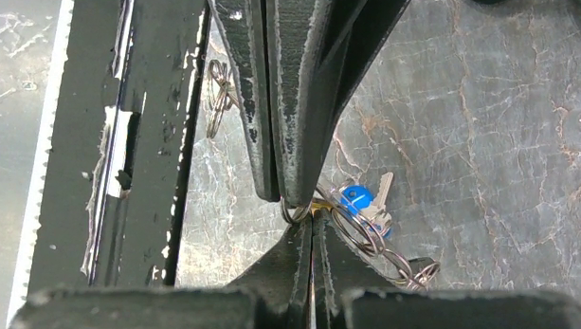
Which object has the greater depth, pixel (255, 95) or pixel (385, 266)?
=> pixel (385, 266)
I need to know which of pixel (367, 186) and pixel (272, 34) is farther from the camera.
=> pixel (367, 186)
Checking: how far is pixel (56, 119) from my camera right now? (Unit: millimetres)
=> around 349mm
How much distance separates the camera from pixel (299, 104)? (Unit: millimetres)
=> around 95mm
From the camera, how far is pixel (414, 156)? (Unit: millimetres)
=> around 297mm
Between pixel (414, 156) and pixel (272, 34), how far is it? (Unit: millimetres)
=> around 230mm
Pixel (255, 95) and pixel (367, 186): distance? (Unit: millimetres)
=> around 216mm
